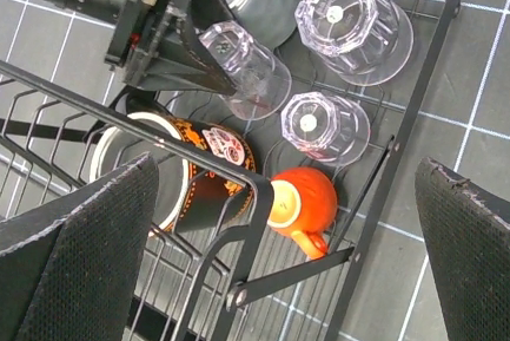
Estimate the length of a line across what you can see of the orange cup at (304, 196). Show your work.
Actual size ≈ 6.6 cm
Endpoints: (299, 245), (307, 168)
Size in pixels = √((307 - 299)² + (245 - 168)²) = 77 px
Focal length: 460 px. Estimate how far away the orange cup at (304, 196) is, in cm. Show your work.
Distance = focal length × actual size / size in pixels = 460 × 6.6 / 77 = 39.4 cm
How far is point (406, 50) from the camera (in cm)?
40.3
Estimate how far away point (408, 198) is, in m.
0.420
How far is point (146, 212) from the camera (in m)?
0.137
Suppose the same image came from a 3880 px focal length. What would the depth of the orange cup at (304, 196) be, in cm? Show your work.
Distance = focal length × actual size / size in pixels = 3880 × 6.6 / 77 = 332.6 cm
